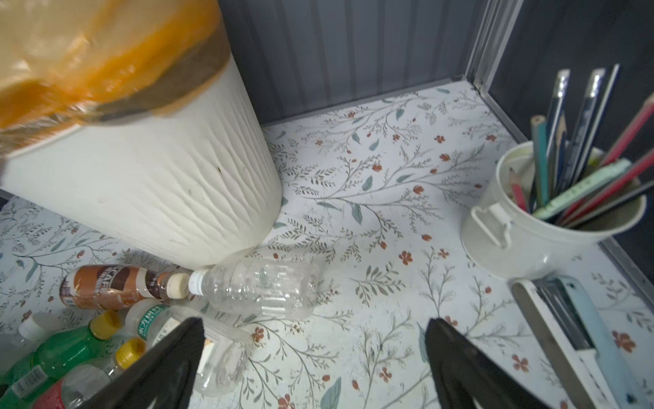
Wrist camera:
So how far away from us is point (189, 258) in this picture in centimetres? 29.6
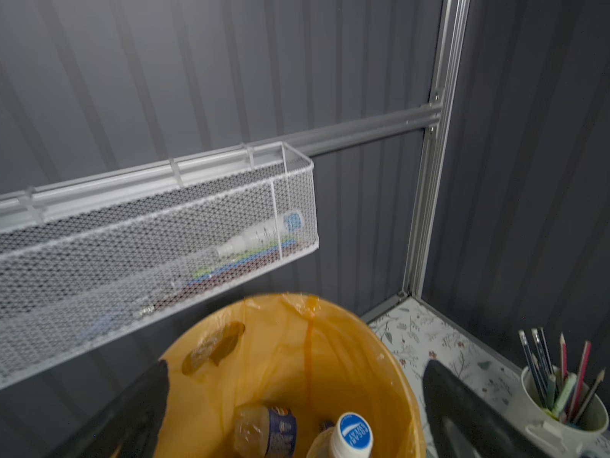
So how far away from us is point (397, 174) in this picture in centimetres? 57.9
